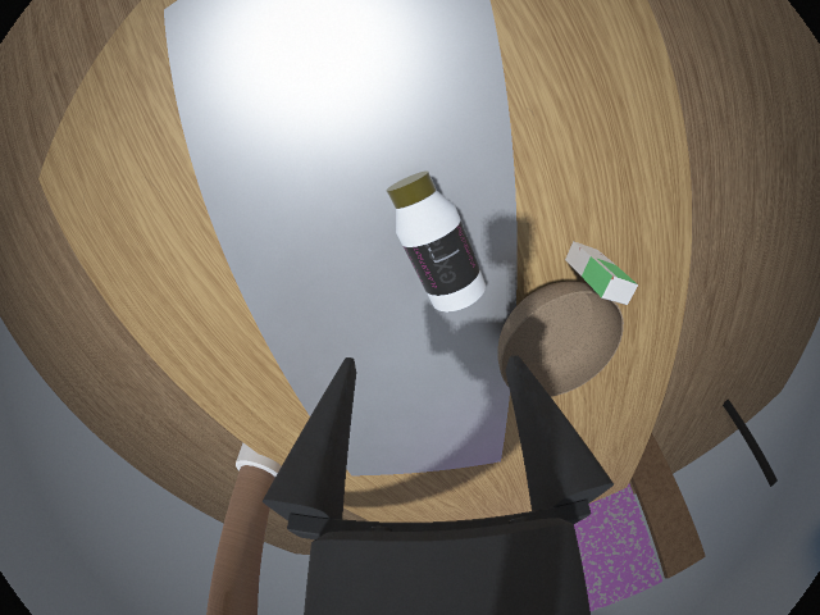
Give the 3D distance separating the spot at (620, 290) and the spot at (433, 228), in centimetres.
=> 14.2 cm
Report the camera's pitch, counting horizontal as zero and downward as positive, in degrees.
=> 56 degrees
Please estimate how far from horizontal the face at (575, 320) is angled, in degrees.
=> 0 degrees
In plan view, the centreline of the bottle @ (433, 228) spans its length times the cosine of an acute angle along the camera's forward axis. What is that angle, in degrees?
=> 24 degrees
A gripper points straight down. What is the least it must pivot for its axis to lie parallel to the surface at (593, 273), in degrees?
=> 0 degrees
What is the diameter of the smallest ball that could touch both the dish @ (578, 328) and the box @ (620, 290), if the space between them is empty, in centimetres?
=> 0.5 cm
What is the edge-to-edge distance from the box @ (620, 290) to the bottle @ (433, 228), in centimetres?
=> 7.9 cm
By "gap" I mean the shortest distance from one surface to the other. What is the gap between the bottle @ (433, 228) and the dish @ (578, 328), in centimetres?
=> 3.8 cm
